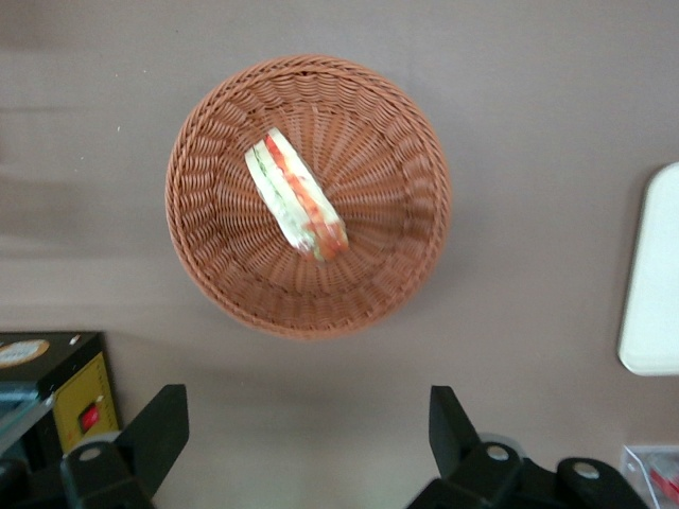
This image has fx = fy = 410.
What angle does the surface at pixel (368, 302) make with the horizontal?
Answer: Approx. 57°.
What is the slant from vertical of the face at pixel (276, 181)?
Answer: Approx. 44°.
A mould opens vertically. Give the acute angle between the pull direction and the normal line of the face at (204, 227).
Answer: Approx. 63°.
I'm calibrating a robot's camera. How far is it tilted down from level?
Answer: Approx. 75°.
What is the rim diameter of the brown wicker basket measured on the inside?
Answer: Approx. 27.5 centimeters.
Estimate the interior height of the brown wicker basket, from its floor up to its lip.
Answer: Approx. 4.4 centimeters.
